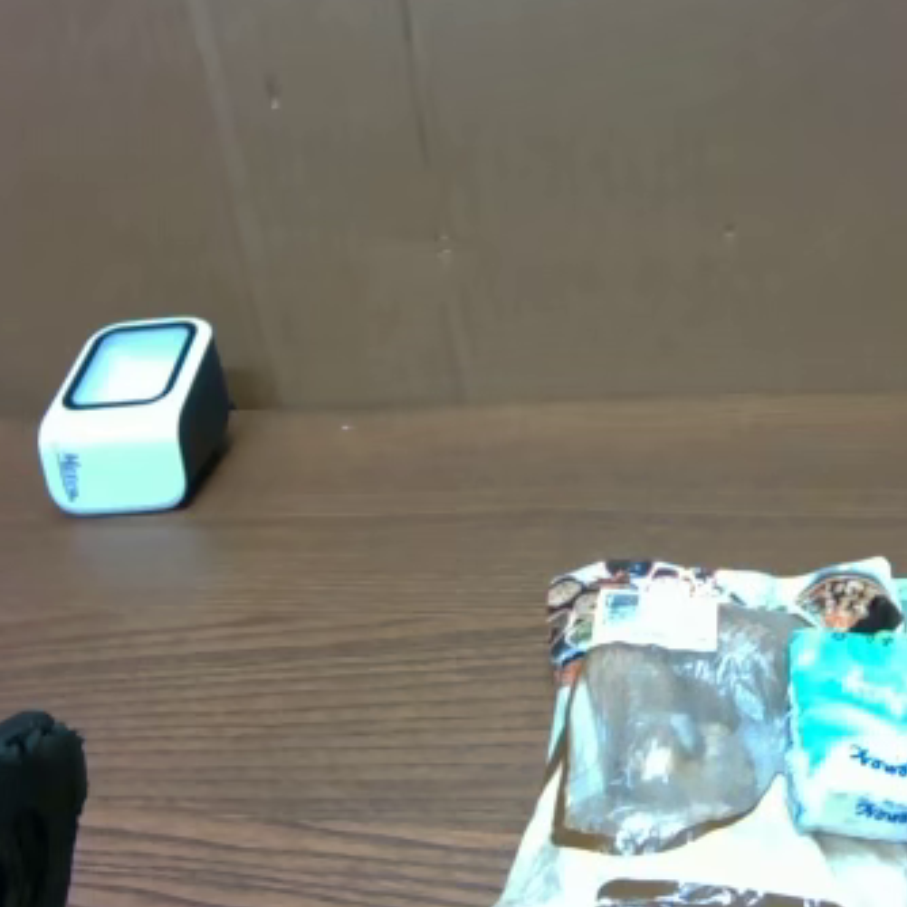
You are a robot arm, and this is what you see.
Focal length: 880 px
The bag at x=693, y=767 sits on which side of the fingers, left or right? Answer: right
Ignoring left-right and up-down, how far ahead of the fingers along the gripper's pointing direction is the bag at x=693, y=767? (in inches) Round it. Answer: 6 in
